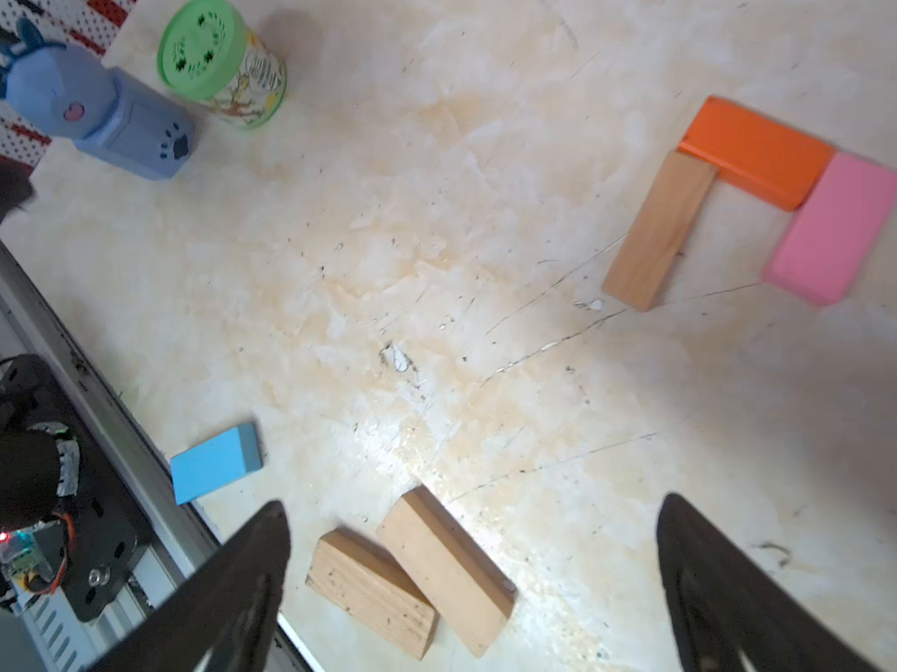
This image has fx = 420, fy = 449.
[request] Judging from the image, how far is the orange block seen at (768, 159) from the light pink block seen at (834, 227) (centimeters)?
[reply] It's about 4.0 centimeters.
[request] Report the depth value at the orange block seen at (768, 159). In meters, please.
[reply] 0.200 meters, roughly.
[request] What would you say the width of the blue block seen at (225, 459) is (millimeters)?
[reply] About 29 millimeters.
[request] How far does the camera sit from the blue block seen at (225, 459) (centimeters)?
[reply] About 26.7 centimeters from the camera.
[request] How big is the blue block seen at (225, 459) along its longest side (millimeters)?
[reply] Somewhere around 63 millimeters.
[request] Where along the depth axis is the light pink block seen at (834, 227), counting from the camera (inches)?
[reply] About 7.4 inches from the camera.
